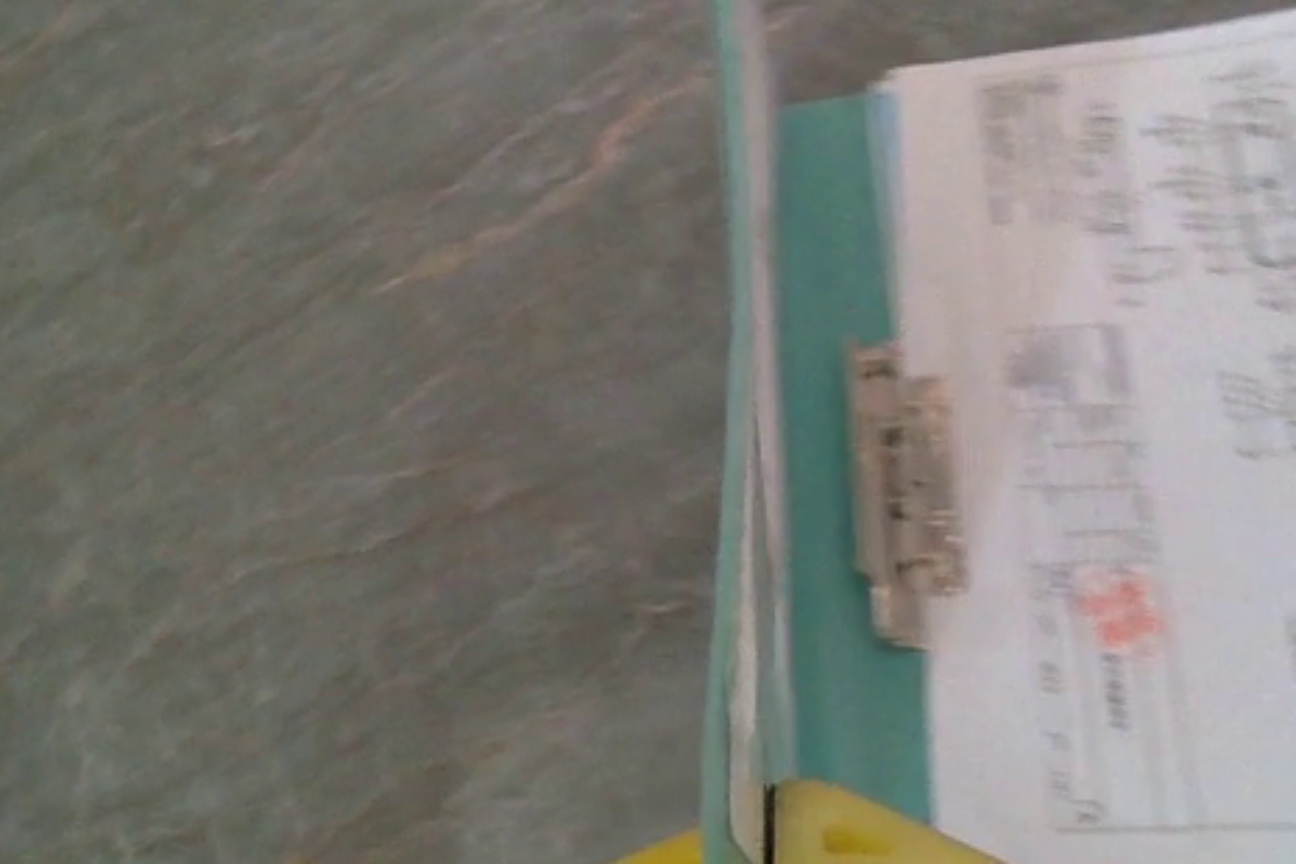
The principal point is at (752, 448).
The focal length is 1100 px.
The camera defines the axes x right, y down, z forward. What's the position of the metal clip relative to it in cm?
(4.5, 1.5, 32.1)

